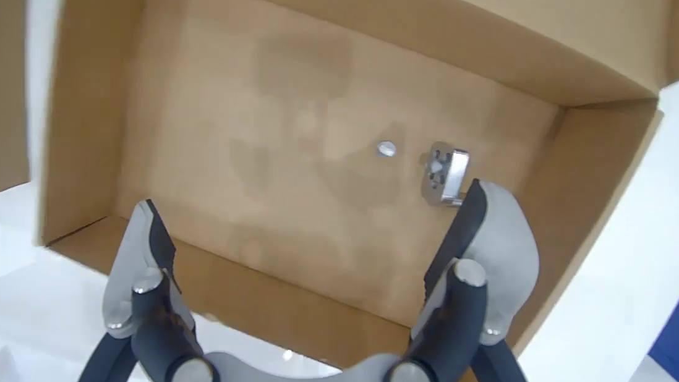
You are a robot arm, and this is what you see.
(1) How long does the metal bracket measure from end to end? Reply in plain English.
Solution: Probably 41 millimeters.
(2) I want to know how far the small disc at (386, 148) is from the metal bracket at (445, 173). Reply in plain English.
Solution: My estimate is 42 millimeters.
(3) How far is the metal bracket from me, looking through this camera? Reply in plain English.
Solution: 197 millimeters from the camera.
